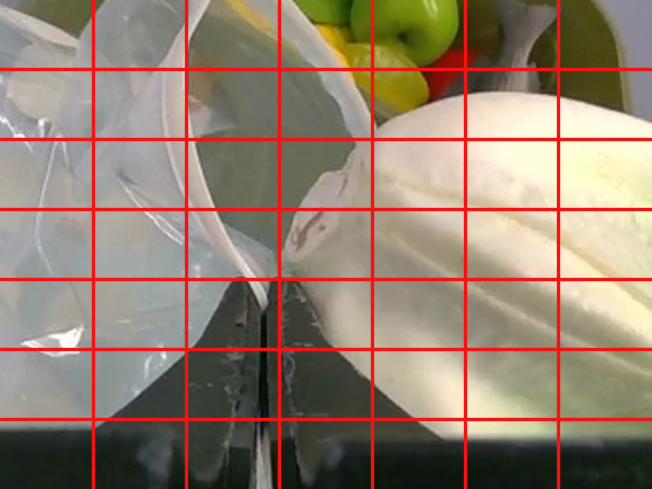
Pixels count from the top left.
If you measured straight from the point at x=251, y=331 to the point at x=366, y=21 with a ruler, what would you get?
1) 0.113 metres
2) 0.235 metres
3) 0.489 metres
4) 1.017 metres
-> 3) 0.489 metres
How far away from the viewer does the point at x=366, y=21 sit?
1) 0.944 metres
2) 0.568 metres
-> 2) 0.568 metres
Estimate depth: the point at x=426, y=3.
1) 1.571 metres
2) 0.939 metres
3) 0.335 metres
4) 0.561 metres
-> 4) 0.561 metres
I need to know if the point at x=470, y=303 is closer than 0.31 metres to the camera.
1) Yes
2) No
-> 1) Yes
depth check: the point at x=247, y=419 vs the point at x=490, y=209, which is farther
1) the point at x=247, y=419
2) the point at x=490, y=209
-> 2) the point at x=490, y=209
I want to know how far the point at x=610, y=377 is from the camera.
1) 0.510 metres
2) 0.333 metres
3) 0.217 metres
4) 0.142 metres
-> 4) 0.142 metres
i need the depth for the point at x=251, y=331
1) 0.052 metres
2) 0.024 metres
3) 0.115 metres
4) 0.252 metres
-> 3) 0.115 metres
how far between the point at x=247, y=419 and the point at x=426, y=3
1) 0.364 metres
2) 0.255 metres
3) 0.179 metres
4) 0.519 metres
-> 4) 0.519 metres
